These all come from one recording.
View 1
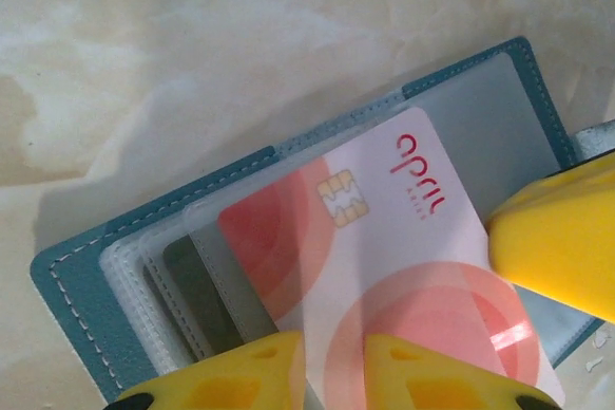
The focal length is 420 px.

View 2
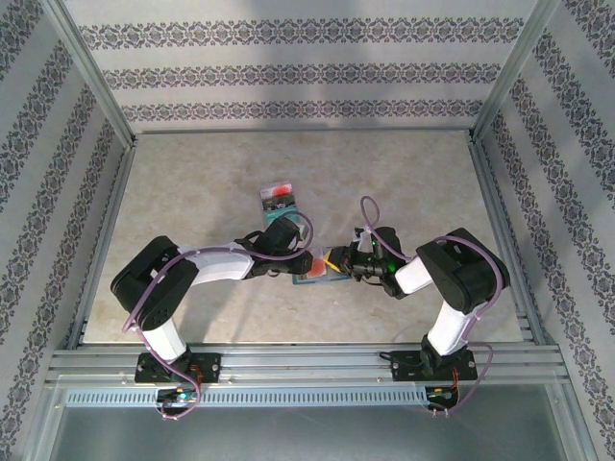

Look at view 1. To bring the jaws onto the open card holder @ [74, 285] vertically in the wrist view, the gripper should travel 2 centimetres up.
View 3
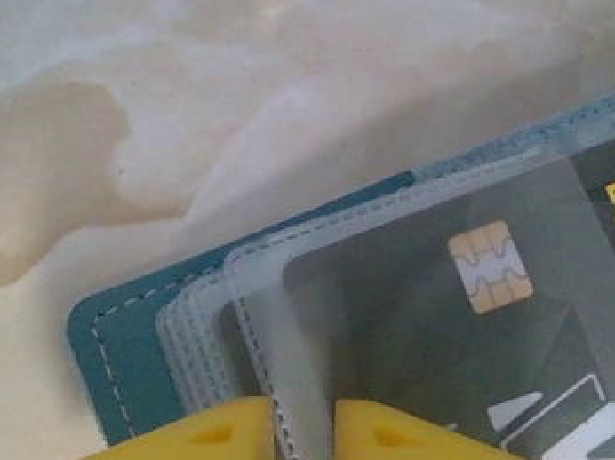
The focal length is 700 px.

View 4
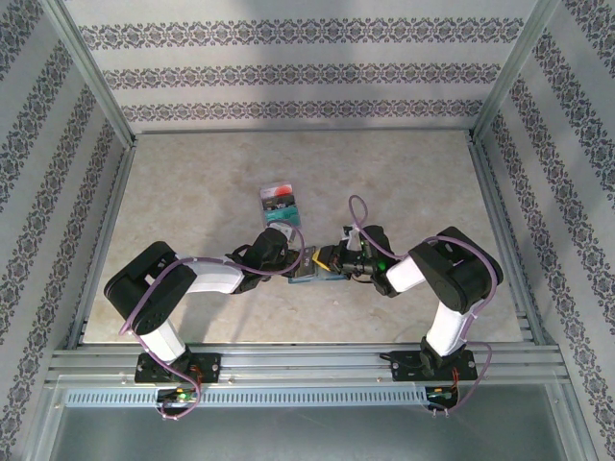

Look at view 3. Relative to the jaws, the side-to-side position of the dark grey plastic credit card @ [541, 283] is 4 centimetres right.
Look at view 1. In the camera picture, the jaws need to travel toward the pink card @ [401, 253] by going up.
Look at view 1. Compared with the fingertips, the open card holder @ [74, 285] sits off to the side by 5 centimetres left.
